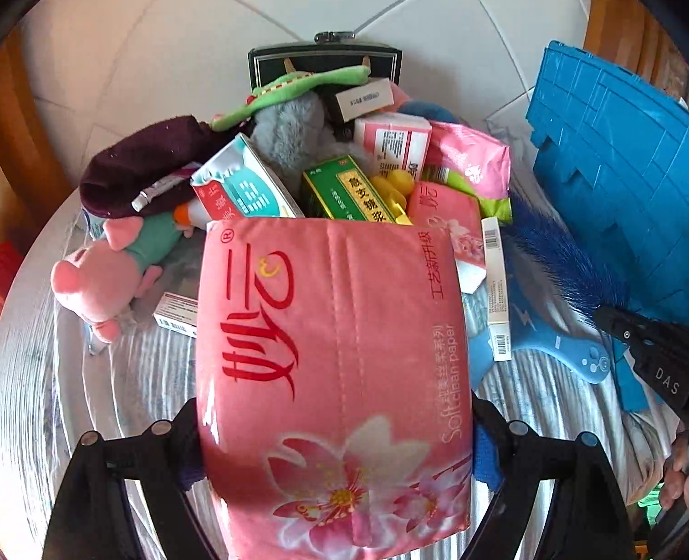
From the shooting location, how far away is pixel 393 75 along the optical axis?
42.5 centimetres

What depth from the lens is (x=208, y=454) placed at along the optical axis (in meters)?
0.07

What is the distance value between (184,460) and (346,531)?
5.7 cm

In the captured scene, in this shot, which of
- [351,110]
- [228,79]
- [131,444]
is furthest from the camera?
[228,79]

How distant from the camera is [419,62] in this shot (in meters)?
0.50

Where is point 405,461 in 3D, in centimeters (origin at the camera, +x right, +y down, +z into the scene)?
(2.0, 5.7, 7.4)

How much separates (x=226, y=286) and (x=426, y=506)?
100mm

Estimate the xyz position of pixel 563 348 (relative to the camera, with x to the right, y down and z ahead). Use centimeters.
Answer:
(24.2, 7.2, 23.3)

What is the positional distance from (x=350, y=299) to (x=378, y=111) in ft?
0.96

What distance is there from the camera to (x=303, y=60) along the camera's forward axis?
0.37 metres

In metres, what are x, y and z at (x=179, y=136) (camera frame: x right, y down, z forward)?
(-0.159, -0.142, 0.212)

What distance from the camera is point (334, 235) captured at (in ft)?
0.31

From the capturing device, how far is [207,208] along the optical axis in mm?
238

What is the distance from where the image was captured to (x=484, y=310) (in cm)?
26.8

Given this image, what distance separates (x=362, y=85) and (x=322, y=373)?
0.978 feet

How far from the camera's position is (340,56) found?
379mm

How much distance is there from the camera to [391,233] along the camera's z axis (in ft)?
0.32

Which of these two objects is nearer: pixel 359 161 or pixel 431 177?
pixel 359 161

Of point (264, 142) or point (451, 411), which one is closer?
point (451, 411)

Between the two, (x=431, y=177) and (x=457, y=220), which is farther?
(x=431, y=177)

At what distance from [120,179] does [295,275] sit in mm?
267

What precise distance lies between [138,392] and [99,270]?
12.3cm

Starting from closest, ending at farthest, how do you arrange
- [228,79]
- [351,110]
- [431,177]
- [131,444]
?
[131,444] < [351,110] < [431,177] < [228,79]
